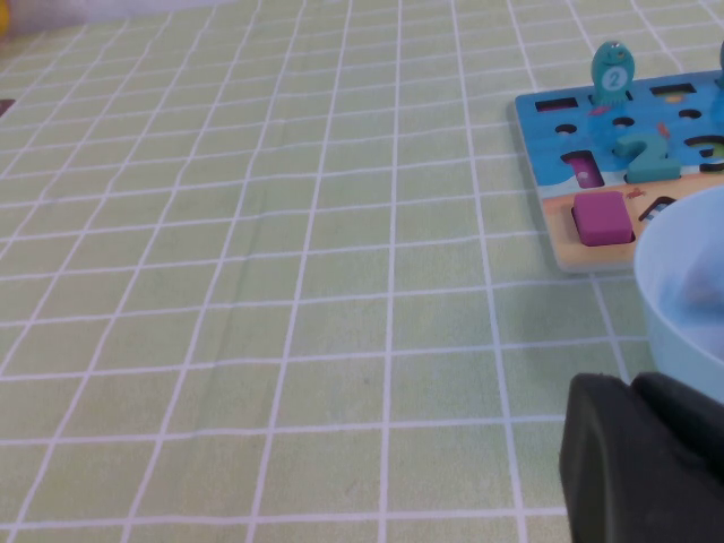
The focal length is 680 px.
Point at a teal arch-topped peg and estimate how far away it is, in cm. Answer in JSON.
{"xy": [612, 68], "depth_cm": 41.4}
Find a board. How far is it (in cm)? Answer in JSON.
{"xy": [674, 112], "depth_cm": 40.6}
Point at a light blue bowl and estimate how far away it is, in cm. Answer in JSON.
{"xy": [690, 225], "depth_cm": 28.8}
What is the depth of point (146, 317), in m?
0.343
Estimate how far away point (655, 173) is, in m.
0.363
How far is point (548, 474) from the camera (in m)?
0.245
